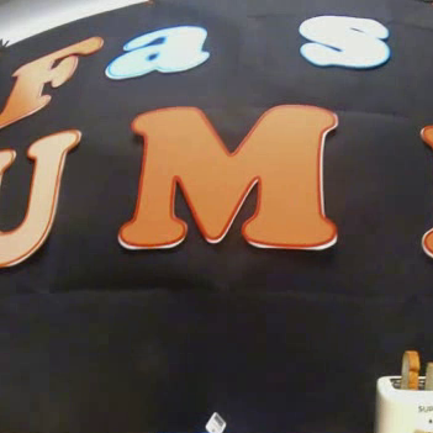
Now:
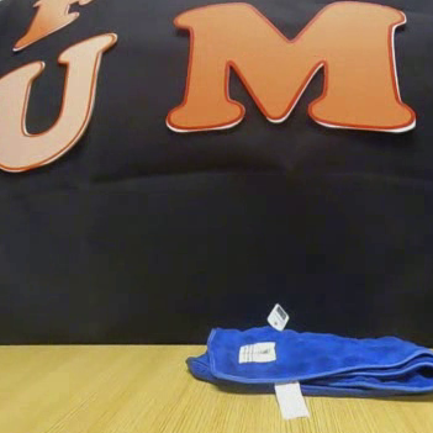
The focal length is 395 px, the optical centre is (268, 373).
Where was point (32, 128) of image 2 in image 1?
[1, 225]
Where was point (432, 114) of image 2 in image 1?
[353, 225]
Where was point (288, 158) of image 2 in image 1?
[222, 278]
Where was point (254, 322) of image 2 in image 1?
[194, 429]
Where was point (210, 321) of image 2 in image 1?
[155, 427]
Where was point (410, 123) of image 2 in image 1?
[331, 239]
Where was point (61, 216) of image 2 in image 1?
[23, 319]
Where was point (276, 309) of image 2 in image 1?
[214, 417]
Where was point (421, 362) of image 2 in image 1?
out of view
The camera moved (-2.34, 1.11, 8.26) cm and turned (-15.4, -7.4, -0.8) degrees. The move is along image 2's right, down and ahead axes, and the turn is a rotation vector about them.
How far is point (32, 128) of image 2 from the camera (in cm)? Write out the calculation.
Match in image 1: (1, 225)
Lens distortion: too large to triangulate
Depth by eye ~ 48.4 cm
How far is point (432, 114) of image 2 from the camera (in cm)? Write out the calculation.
Match in image 1: (353, 225)
Lens distortion: too large to triangulate
Depth by eye ~ 47.8 cm
